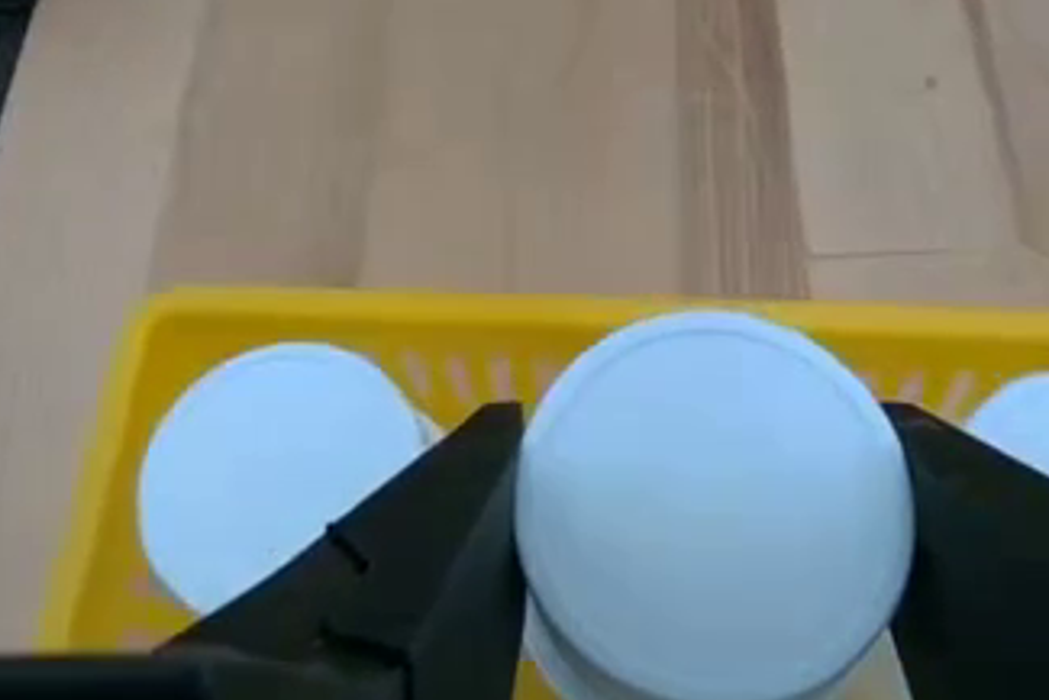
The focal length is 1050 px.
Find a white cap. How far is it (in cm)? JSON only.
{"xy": [288, 433], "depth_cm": 12.6}
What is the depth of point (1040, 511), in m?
0.078
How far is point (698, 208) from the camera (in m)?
0.224
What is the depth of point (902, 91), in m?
0.234
